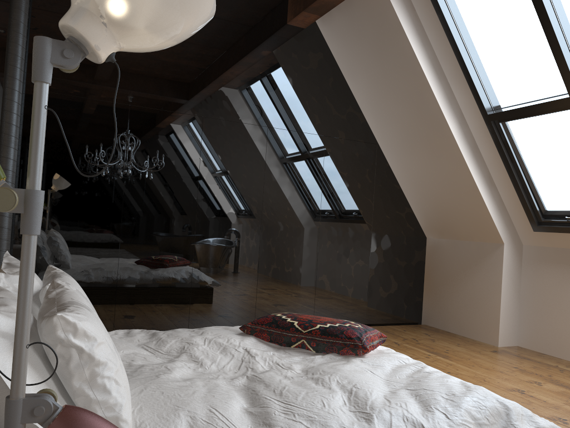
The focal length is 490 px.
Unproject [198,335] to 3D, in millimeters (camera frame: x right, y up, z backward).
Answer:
(-460, -646, -2623)

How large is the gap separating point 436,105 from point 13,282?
12.1 ft

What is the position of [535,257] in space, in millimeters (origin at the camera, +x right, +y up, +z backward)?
(2425, -418, -4783)

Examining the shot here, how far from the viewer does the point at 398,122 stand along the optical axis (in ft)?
16.4

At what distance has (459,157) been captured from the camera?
15.1ft

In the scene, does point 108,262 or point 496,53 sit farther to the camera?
point 108,262

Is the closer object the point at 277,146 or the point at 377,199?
the point at 277,146

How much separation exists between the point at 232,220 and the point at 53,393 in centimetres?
391

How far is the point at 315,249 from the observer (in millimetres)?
5149

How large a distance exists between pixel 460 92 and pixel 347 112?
125 cm

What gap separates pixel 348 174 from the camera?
5.31m

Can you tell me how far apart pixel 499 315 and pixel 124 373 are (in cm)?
422

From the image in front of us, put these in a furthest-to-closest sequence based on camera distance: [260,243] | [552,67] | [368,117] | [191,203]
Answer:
[368,117] > [260,243] > [191,203] > [552,67]

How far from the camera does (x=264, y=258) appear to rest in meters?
4.90

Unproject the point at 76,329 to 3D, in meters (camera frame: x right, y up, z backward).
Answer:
(-0.56, -0.31, -1.33)

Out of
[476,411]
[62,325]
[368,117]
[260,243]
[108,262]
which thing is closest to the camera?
[62,325]

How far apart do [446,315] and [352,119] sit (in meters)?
2.37

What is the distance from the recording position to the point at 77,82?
4150 millimetres

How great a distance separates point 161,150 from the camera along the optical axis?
14.6ft

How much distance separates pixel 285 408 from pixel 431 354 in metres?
2.94

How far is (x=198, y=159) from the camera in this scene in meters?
4.60

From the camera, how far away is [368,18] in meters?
4.50

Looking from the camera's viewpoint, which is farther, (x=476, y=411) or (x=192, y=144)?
(x=192, y=144)
